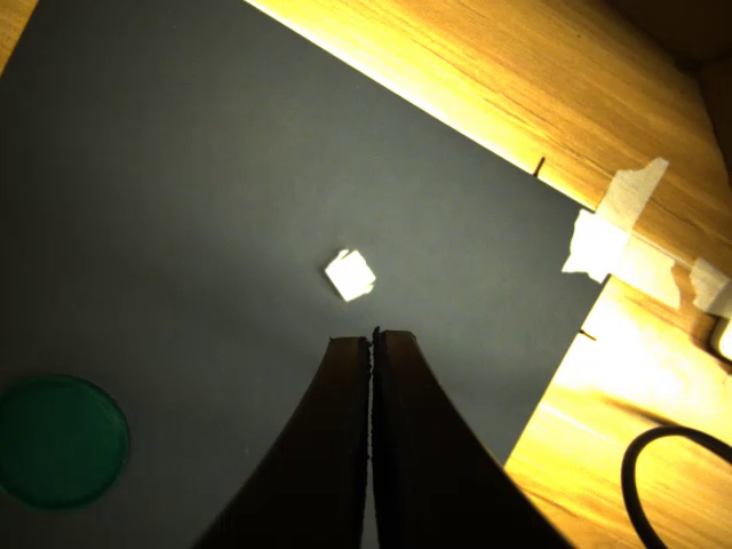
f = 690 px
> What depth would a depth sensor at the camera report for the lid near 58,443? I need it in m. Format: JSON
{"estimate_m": 0.37}
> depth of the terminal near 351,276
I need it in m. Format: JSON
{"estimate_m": 0.38}
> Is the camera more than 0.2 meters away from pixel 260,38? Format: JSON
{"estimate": true}
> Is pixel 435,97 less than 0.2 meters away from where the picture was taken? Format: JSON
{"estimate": false}
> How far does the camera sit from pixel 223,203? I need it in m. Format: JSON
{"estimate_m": 0.37}
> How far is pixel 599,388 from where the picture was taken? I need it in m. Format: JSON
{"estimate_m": 0.41}
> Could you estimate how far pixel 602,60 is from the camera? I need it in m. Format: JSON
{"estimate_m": 0.39}
